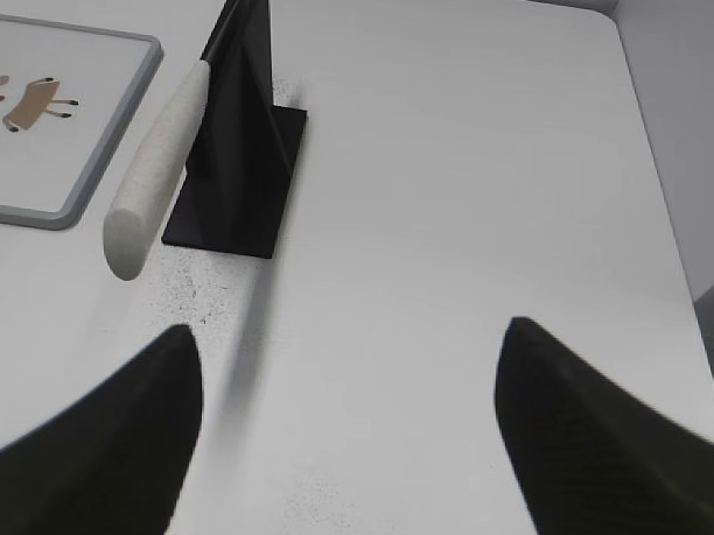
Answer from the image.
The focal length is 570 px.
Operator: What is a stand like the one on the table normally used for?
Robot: Holding something up
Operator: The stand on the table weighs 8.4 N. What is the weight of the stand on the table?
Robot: 8.4 N
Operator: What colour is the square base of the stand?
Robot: Black
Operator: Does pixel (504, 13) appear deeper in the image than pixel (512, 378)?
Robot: Yes
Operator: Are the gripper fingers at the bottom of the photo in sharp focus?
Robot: No, the gripper fingers are blurry and out of focus.
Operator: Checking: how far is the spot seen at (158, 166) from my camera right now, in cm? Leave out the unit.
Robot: 25.5
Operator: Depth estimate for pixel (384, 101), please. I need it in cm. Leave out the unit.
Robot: 51.2
